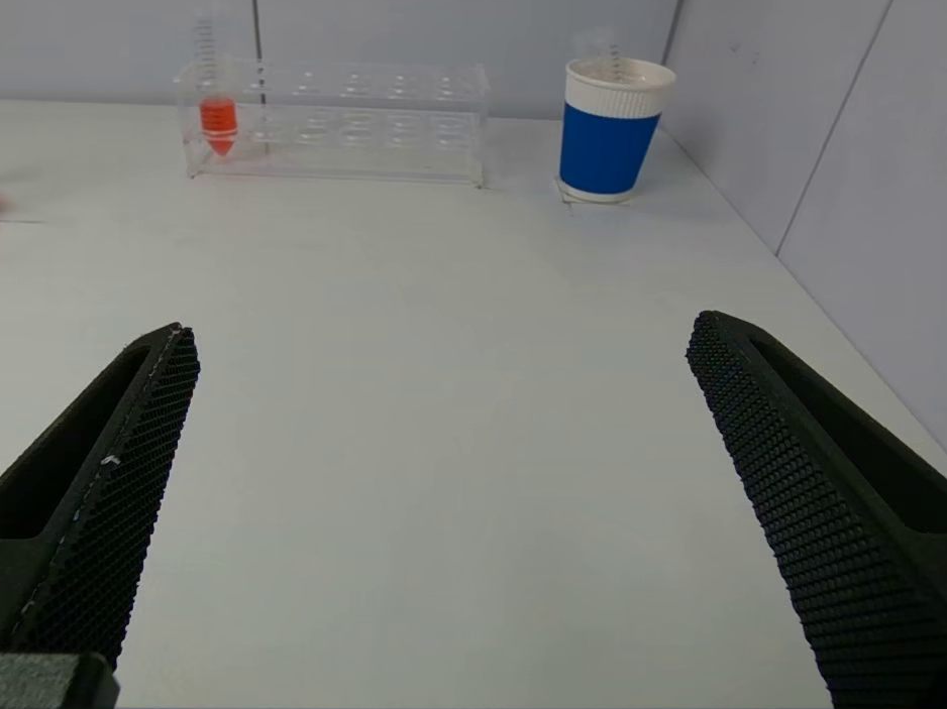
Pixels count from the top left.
the blue-and-white paper cup @ [618, 91] width estimate = 6.3 cm
the blue-and-white paper cup @ [618, 91] overall length = 11.0 cm
